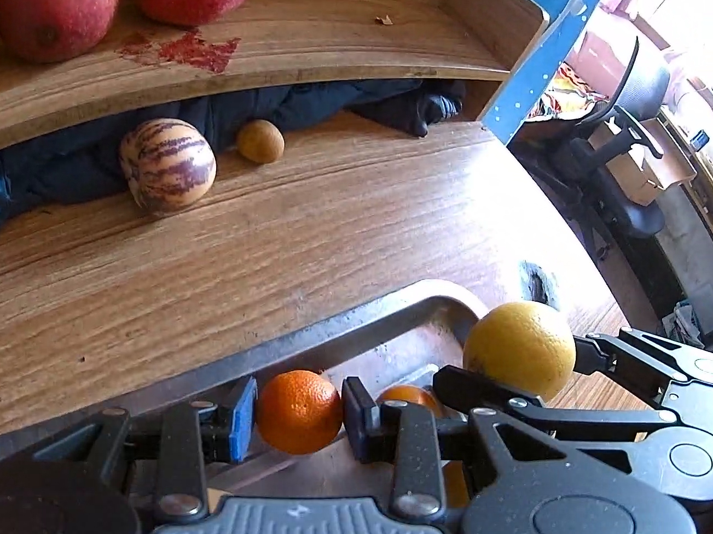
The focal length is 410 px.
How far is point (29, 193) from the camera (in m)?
0.177
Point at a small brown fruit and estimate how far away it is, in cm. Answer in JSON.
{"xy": [260, 141], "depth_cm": 22.9}
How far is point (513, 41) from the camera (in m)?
0.274
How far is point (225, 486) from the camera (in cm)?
15.5
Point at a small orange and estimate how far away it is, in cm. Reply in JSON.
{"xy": [299, 420], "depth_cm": 13.2}
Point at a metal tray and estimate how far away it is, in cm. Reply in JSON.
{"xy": [296, 336], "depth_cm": 18.3}
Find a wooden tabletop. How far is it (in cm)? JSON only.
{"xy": [186, 282], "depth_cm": 19.6}
